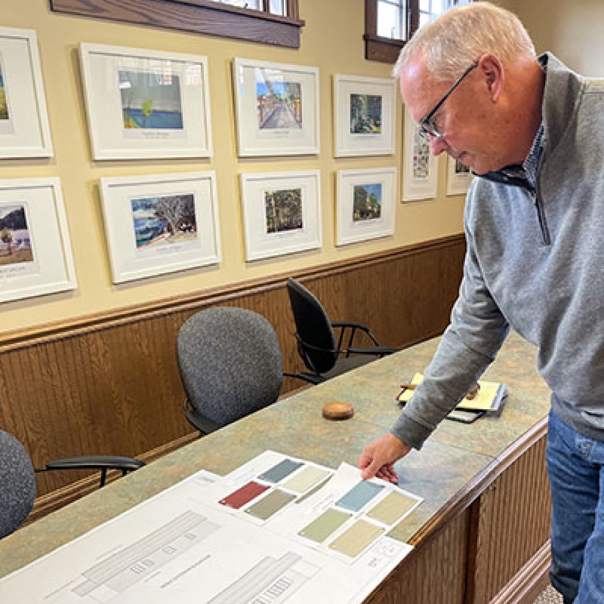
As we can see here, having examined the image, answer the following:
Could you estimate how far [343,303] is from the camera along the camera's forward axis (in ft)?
11.5

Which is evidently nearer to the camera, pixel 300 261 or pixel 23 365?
pixel 23 365

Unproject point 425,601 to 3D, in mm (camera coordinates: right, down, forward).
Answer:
(280, 679, 1189)

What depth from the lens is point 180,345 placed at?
191 cm

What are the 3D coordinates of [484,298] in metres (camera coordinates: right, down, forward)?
(0.40, -0.01, 1.14)

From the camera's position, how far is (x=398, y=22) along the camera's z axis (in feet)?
11.8

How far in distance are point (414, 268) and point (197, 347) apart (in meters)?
2.47

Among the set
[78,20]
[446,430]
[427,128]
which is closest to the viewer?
[427,128]

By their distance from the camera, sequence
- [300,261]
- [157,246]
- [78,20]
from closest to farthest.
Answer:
[78,20] → [157,246] → [300,261]

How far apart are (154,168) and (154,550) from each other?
6.02ft

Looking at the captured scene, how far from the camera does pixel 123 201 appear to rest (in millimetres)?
2320

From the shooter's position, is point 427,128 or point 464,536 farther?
point 464,536

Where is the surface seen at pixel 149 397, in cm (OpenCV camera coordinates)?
(-75, 47, 258)

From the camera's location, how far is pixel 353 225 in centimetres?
347

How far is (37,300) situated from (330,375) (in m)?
1.34

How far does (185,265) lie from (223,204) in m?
0.39

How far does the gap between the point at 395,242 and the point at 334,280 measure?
725mm

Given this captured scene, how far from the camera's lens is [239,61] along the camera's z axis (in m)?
2.61

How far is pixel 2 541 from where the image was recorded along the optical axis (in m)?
1.06

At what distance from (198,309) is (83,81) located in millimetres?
1146

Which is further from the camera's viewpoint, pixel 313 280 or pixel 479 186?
pixel 313 280

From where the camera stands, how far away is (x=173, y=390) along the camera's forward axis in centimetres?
267

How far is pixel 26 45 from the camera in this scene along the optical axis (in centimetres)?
195
